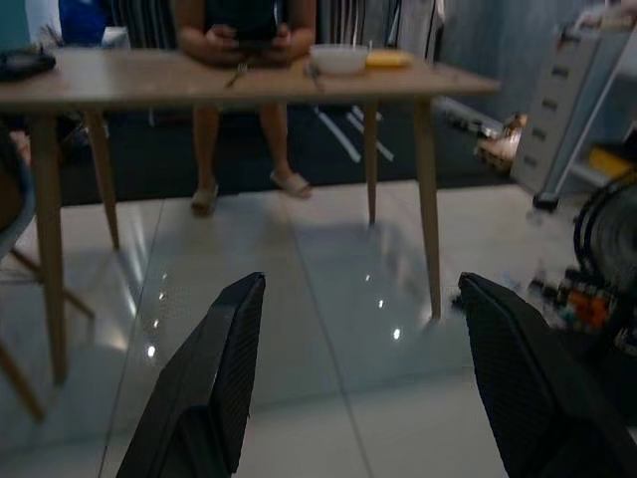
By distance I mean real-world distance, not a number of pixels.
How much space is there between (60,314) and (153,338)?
27.3cm

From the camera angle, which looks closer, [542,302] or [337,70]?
[337,70]

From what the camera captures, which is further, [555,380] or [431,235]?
[431,235]

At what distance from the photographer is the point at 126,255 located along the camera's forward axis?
4.896 ft

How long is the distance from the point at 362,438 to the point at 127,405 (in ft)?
1.85

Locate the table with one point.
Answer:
[150,80]

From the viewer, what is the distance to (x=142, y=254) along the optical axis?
1.50m

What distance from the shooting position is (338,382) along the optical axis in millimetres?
1042

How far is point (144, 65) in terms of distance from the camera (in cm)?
99.5

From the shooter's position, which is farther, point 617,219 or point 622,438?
point 617,219

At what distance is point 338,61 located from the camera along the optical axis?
0.91 metres

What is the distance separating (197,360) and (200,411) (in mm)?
11

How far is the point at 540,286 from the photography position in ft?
4.50

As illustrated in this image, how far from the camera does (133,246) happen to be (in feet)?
5.04

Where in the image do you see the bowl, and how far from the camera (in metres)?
(337,59), 0.901 metres

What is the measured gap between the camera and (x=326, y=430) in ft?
3.05

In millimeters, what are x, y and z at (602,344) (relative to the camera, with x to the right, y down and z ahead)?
(717, 278, 1019)

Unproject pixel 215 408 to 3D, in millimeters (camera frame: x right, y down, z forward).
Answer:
(-17, 30, 69)

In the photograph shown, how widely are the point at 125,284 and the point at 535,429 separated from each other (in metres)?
1.46
